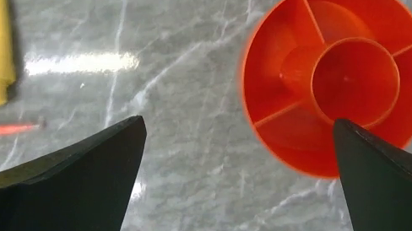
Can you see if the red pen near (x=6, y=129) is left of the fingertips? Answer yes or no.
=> Yes.
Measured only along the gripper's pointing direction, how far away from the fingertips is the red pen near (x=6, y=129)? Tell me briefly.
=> To be level with the red pen near (x=6, y=129), the gripper must still advance 80 millimetres.
